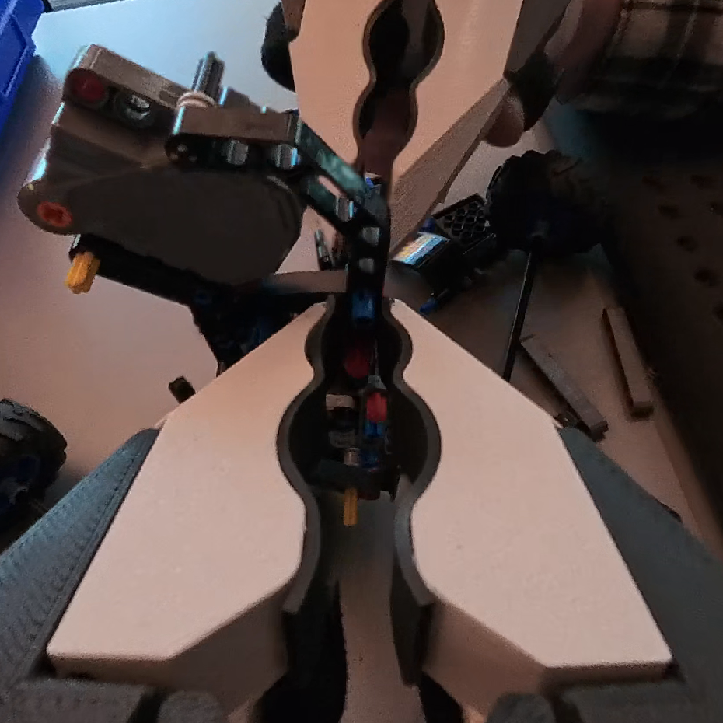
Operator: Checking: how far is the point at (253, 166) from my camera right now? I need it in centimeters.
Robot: 10.8 centimeters
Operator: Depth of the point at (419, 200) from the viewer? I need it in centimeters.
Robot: 16.6 centimeters
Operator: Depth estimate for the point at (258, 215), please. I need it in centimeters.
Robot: 11.4 centimeters
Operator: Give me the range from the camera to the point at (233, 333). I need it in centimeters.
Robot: 14.1 centimeters
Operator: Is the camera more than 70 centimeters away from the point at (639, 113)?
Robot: no
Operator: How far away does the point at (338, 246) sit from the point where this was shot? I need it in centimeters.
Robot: 14.7 centimeters
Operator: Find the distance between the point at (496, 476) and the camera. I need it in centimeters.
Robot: 8.6 centimeters
